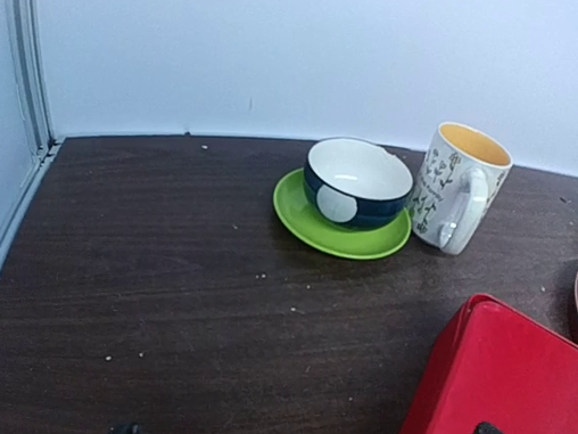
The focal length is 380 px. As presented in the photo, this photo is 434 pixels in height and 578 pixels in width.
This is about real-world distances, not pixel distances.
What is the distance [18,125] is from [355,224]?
1.500 ft

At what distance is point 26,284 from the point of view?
285mm

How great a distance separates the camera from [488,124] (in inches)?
23.84

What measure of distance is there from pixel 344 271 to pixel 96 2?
1.463ft

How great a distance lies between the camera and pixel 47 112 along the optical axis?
470 mm

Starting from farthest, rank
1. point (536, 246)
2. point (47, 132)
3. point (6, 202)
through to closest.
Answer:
point (47, 132) > point (536, 246) > point (6, 202)

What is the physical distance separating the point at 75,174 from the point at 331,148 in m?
0.30

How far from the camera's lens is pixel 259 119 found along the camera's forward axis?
1.809ft

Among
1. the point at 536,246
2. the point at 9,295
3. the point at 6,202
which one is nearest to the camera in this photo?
the point at 9,295

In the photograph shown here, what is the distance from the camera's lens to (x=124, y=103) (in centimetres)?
49.7

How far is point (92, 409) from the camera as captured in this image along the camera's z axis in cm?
21.9

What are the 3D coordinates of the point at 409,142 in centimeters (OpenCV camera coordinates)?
(19.9, -12.6, 61.3)

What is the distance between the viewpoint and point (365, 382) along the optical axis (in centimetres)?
27.2

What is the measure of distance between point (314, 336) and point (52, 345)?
212 millimetres

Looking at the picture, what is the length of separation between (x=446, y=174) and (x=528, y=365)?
19.9cm

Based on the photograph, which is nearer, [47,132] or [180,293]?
[180,293]

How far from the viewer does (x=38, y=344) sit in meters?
0.25

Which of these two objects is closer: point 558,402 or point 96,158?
point 558,402

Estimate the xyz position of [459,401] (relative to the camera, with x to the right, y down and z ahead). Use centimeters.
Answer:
(10.4, 11.1, 19.8)

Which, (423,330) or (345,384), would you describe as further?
(423,330)

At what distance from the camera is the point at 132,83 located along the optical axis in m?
0.48

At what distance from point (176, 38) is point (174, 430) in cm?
44.7

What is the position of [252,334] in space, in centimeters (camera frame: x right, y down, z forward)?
(-3.0, 9.2, 29.1)
